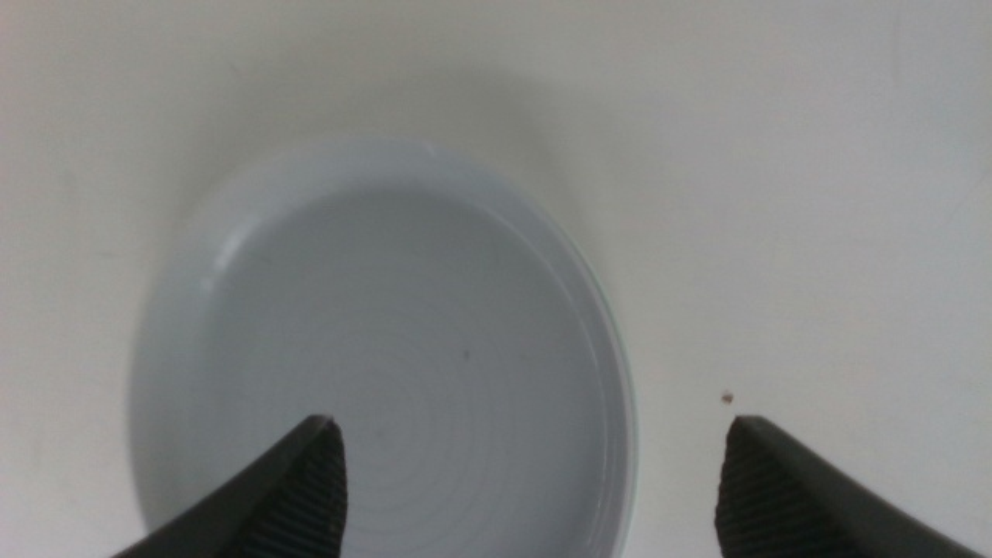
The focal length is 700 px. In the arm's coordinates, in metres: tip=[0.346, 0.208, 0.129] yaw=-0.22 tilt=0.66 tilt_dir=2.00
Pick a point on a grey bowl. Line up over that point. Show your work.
Grey bowl: at (377, 296)
Going straight down, the gripper lands at: (668, 432)
Gap right in the picture ≈ -0.095 m
Gap up in the picture ≈ 0.043 m
Picture right, in the arm's axes = (cos(yaw), sin(yaw)) = (cos(-0.22), sin(-0.22)) = (0.976, -0.218)
Picture up, in the arm's axes = (-sin(yaw), cos(yaw)) = (0.218, 0.976)
Move = gap right * picture right + gap up * picture up = -0.095 * (0.976, -0.218) + 0.043 * (0.218, 0.976) = (-0.083, 0.063) m
New position = tip + move = (0.346, 0.208) + (-0.083, 0.063) = (0.263, 0.271) m
Distance to move = sqrt((-0.083)^2 + 0.063^2) = 0.104 m
Already lined up (within 0.02 m)? 0.104 >= 0.02, so no
